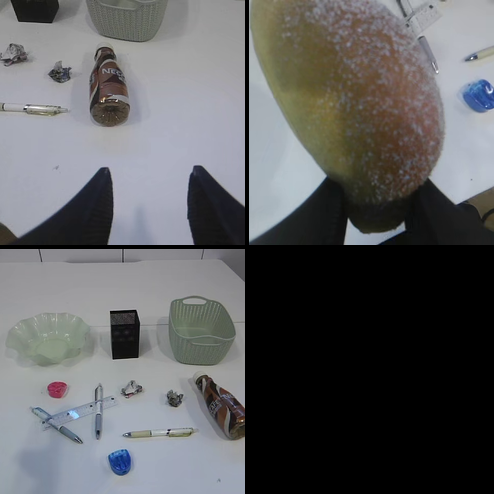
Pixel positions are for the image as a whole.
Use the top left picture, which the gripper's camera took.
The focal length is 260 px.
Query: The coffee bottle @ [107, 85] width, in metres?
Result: 0.054 metres.
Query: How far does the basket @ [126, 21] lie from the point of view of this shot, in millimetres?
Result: 496 millimetres.
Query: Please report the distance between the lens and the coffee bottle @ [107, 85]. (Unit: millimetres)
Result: 377 millimetres.
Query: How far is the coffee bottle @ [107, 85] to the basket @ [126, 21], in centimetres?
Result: 18.1 centimetres.
